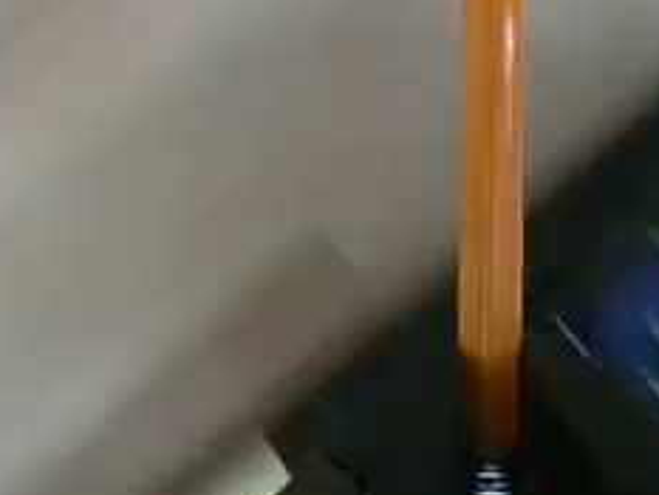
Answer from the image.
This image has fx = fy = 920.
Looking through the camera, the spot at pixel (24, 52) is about 137 mm away.
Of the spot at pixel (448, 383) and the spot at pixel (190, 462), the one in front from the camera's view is the spot at pixel (448, 383).
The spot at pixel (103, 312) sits 148 mm from the camera.
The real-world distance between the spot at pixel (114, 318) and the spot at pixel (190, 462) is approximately 28 mm.
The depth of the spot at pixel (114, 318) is 149 mm.
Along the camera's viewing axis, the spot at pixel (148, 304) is 150 mm out.
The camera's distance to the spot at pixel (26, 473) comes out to 149 mm.
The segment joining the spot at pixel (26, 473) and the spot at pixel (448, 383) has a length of 85 mm.
